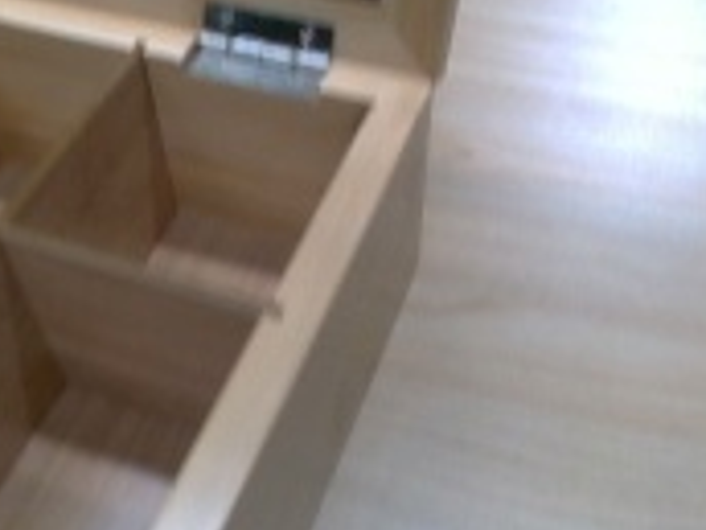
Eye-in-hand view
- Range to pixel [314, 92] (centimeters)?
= 23.4
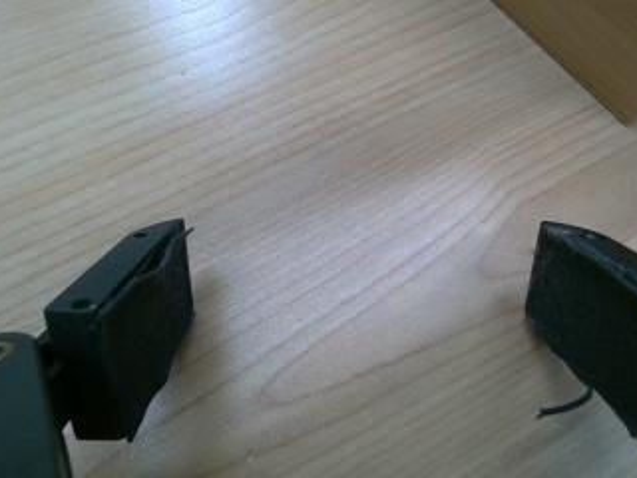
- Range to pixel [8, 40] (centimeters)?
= 14.7
